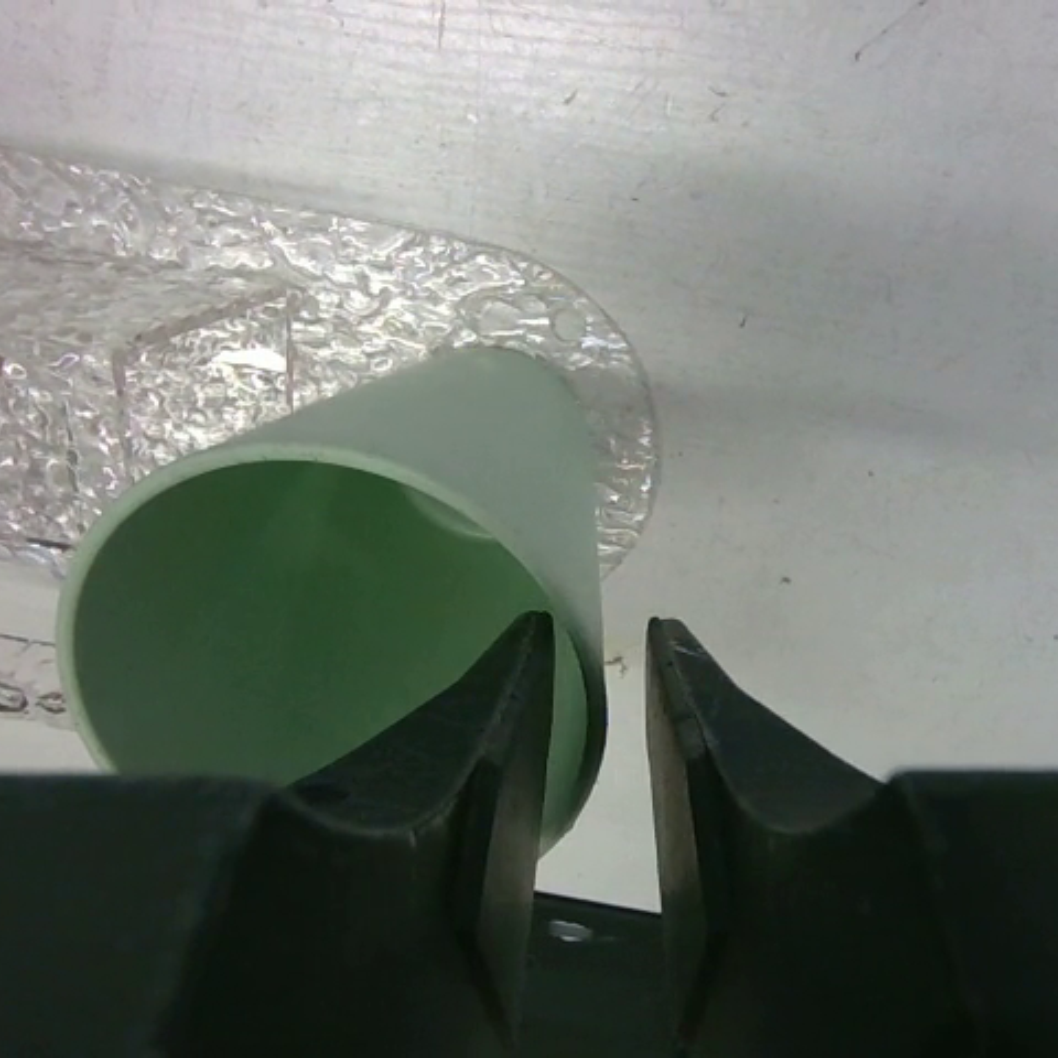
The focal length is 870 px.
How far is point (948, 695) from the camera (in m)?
0.28
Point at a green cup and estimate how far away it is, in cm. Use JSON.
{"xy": [296, 583], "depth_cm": 19.3}
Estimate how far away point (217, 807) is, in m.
0.03
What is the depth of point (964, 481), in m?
0.25
